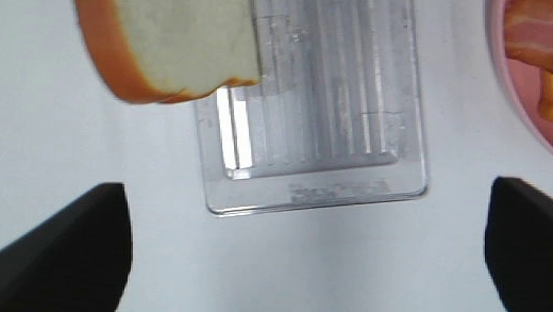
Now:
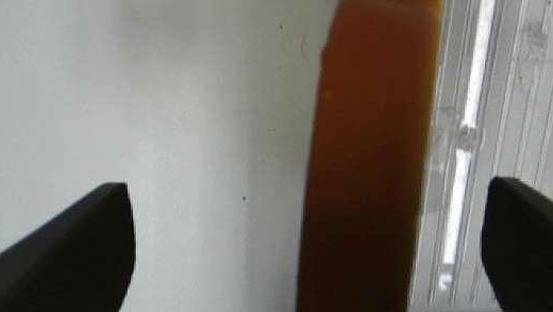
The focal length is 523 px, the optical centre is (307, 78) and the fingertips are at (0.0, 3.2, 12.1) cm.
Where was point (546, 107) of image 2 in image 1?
[348, 6]
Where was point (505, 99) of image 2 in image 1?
[317, 4]
